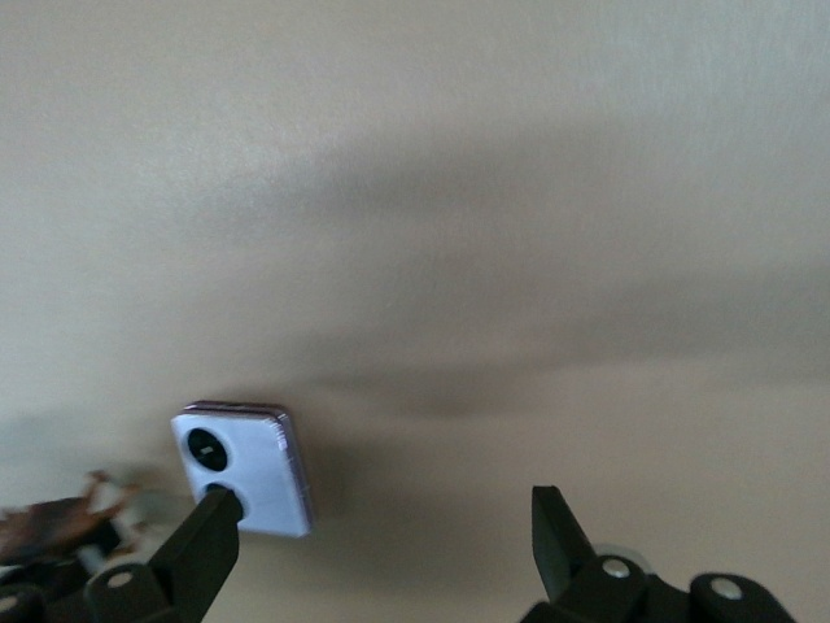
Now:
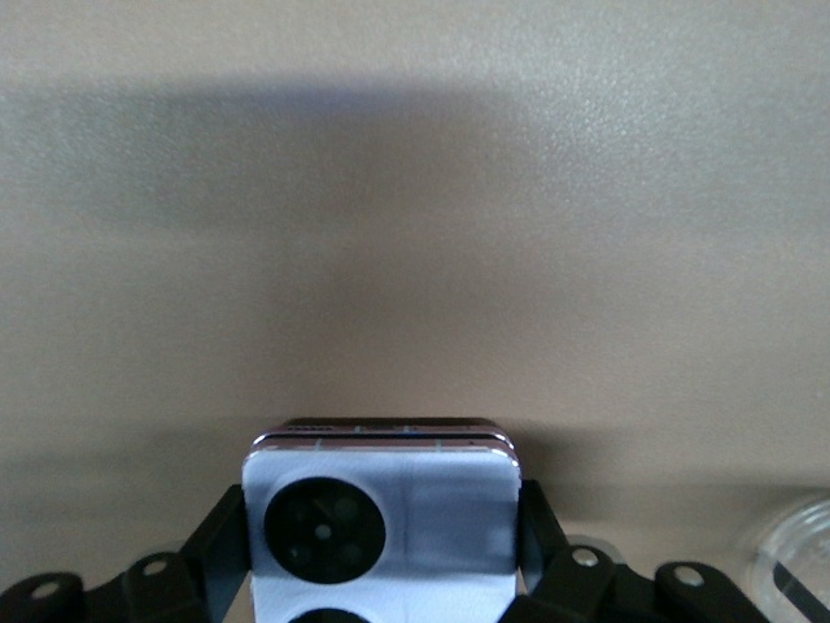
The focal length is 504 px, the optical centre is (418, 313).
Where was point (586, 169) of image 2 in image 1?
out of view
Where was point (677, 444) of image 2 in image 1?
out of view
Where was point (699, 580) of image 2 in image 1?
on the gripper
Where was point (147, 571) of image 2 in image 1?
on the gripper
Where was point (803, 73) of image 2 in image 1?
out of view
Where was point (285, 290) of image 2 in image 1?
out of view
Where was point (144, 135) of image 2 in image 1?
out of view
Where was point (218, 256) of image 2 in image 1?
out of view
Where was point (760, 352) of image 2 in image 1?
out of view
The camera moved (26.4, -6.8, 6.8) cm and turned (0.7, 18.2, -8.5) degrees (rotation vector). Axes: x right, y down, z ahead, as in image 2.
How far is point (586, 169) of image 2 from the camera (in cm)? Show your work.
In image 1: out of view, so can't triangulate
Estimated depth ≈ 12.3 cm
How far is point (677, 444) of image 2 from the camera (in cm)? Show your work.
In image 1: out of view, so can't triangulate
Estimated depth ≈ 14.7 cm
